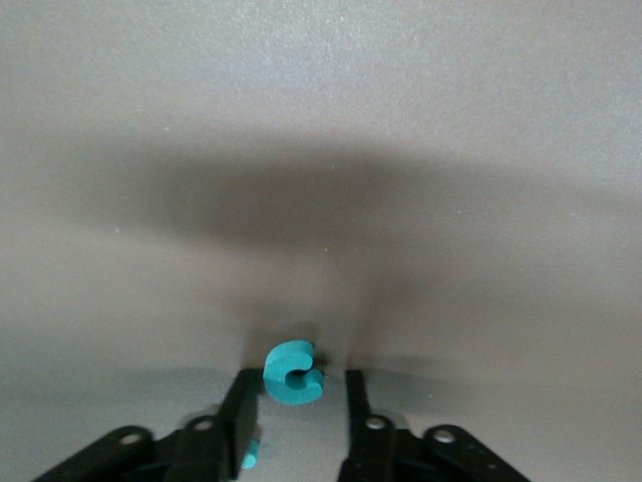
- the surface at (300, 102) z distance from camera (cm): 12
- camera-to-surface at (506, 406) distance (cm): 17
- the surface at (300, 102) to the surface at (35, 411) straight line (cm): 16
